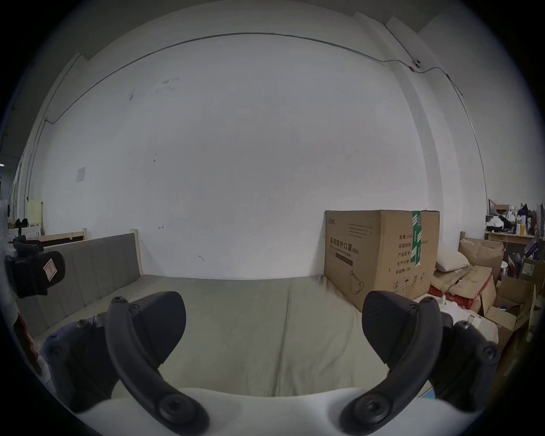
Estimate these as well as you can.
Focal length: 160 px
line length point 323,136 to point 390,247 (meters): 0.972
farther target (point 259,76, point 390,247): point 259,76
point 323,136 observed depth (meters): 1.142
camera range to point 227,208 (meters): 1.106
point 243,273 to point 259,76 dist (meters): 1.670
point 140,149 to point 227,208 dist (meters): 0.991
